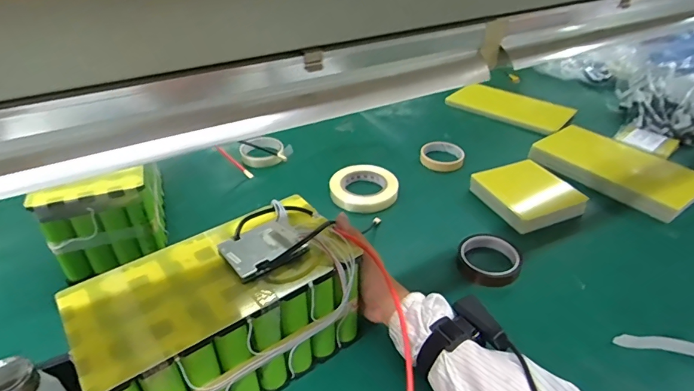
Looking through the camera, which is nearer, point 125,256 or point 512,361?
point 512,361

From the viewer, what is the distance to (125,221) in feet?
1.976

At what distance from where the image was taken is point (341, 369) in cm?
50.8

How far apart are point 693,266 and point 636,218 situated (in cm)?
10.7

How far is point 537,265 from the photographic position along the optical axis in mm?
625

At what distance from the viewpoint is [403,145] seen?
2.985 feet

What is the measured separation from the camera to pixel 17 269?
0.729m

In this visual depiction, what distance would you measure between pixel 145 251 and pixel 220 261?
9.25 inches

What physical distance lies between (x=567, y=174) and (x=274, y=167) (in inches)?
21.99

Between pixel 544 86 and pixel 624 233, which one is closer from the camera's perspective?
pixel 624 233

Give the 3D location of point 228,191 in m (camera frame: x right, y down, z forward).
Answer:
(-0.230, -0.008, 0.847)

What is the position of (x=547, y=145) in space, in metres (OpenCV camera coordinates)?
(0.449, -0.112, 0.979)

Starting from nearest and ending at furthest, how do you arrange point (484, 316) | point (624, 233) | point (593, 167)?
1. point (484, 316)
2. point (624, 233)
3. point (593, 167)

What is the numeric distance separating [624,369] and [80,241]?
701mm

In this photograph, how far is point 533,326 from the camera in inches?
21.39

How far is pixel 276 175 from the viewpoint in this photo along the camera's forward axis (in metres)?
0.872

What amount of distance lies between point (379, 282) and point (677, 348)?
0.366 m

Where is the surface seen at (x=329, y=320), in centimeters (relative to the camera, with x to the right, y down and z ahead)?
(-1.9, 13.8, 47.9)

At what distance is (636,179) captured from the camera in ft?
3.132

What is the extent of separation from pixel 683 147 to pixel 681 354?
53.0cm

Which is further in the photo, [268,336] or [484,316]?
[484,316]

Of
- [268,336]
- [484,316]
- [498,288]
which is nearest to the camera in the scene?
[268,336]

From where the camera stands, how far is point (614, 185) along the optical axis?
2.445 feet
